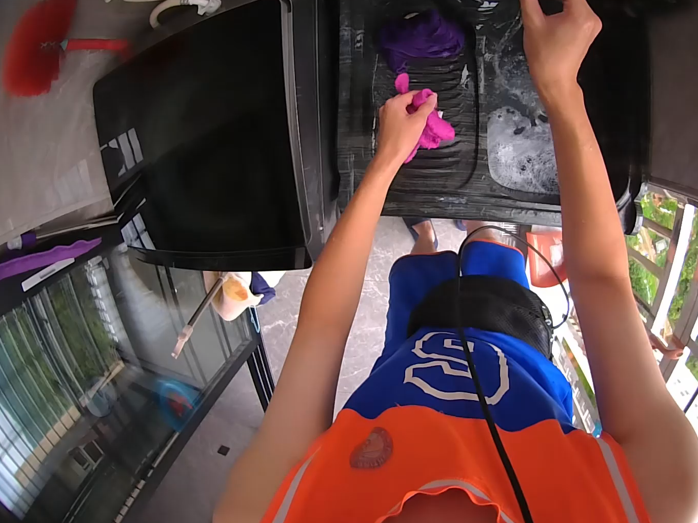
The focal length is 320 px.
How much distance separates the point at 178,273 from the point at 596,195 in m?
2.217

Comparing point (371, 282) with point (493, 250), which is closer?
point (493, 250)

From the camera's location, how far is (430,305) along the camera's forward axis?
51.1cm

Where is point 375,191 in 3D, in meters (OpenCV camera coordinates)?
(0.033, -0.089, 0.397)

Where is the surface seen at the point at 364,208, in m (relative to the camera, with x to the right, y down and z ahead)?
(0.019, -0.066, 0.395)

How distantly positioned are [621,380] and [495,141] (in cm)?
58.3

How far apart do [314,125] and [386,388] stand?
0.445 meters

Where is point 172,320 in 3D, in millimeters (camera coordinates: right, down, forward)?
(-1399, 446, 2167)

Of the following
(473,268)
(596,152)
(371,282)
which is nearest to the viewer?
(596,152)

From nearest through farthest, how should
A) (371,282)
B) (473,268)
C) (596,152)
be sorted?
(596,152) → (473,268) → (371,282)

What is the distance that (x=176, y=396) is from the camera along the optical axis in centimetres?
228.9

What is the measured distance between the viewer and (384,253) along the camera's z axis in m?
1.495

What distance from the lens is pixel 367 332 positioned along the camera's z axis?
1.679 meters

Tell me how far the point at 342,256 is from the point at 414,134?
189 mm

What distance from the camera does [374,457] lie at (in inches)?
8.22

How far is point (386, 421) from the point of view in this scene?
242mm

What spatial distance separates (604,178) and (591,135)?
4.8cm

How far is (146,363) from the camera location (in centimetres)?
227.9

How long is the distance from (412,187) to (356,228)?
25.9cm

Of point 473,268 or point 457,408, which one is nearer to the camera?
point 457,408

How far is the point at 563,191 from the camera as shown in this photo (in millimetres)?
273

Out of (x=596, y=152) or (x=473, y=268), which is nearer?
(x=596, y=152)

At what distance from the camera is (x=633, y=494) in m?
0.100
